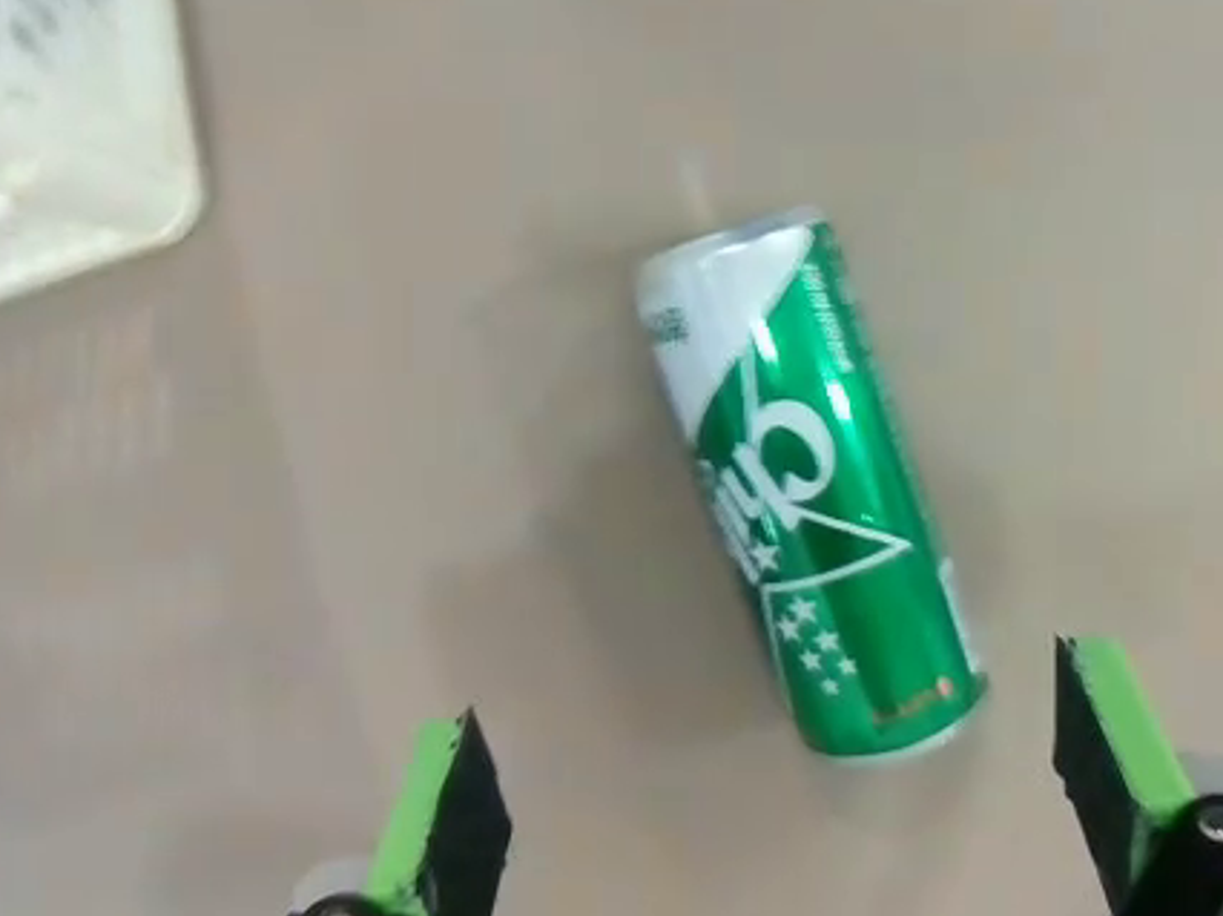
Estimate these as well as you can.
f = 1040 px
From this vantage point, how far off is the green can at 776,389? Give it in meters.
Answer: Around 0.238 meters
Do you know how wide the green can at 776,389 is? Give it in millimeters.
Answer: Around 48 millimeters
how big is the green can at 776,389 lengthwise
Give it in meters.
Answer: Around 0.135 meters
